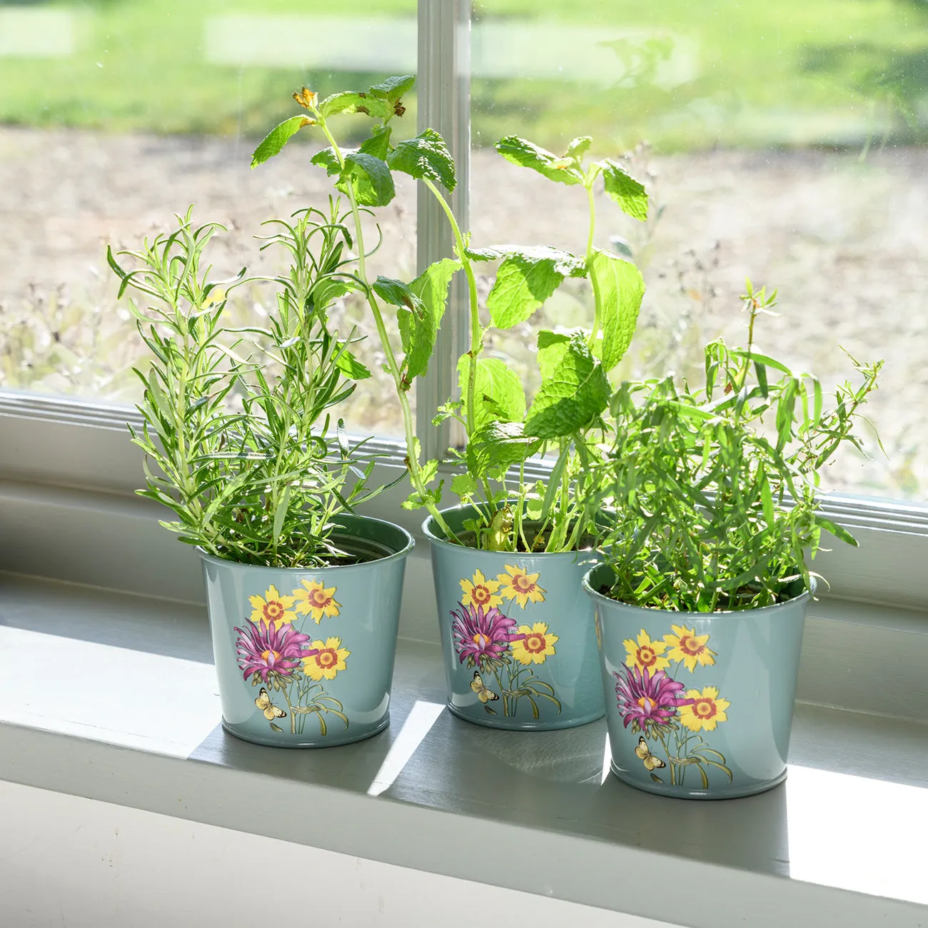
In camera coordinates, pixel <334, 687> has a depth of 42.3 inches.
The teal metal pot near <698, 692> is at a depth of 39.1 inches.
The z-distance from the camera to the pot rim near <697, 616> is 38.6 inches.
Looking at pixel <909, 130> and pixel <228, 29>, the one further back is pixel <228, 29>.
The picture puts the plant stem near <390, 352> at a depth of 42.5 inches.
